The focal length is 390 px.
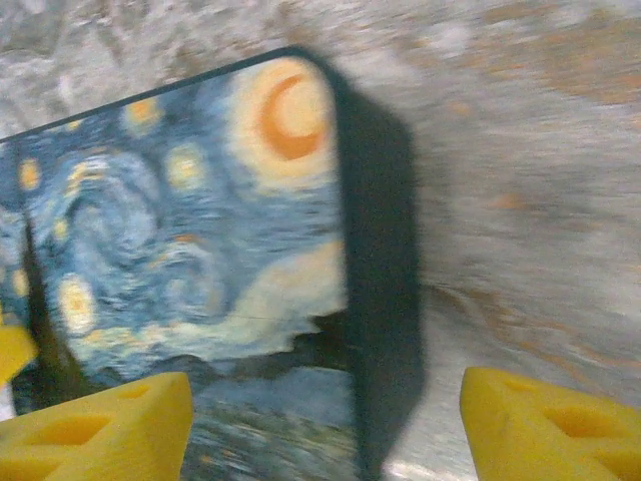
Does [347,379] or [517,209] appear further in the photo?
[517,209]

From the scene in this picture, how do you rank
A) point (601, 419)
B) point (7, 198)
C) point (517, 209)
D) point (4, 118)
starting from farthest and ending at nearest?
point (4, 118) > point (7, 198) > point (517, 209) > point (601, 419)

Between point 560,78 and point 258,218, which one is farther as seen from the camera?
point 560,78

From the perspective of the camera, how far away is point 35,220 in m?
0.153

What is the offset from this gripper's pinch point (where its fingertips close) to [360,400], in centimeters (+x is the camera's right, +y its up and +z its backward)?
(0.8, -0.3, -0.2)

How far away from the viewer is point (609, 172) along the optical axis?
12.7 cm

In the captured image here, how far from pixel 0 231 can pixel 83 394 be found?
80 millimetres

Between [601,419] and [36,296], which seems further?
[36,296]

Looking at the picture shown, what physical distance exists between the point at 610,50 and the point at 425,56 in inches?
2.35

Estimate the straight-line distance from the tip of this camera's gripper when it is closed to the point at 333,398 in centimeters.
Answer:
0.5

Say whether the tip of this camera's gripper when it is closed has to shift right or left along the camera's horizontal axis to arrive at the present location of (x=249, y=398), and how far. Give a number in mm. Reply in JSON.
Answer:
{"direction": "left", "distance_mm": 21}

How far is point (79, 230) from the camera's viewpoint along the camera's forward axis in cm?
13.9

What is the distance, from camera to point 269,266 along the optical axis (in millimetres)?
102

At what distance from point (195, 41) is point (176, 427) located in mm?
191

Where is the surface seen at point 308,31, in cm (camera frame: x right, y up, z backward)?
(-0.6, 9.3, -17.3)

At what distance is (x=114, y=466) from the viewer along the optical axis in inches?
2.46

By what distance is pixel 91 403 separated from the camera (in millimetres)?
75

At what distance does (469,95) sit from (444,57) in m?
0.018

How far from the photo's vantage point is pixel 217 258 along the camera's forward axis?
110mm

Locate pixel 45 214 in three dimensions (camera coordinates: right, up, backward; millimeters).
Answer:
(-106, 10, -149)

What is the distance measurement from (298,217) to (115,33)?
216 mm

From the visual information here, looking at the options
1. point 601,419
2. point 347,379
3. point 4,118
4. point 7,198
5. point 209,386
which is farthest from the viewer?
point 4,118

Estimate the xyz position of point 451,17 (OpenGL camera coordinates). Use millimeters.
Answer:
(48, 84, -145)

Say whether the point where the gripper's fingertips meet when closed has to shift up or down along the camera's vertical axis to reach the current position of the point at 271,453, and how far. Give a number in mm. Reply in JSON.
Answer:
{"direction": "down", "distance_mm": 23}

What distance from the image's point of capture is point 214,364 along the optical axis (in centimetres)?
11.4

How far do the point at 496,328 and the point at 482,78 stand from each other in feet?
0.305

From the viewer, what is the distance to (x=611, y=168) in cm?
12.7
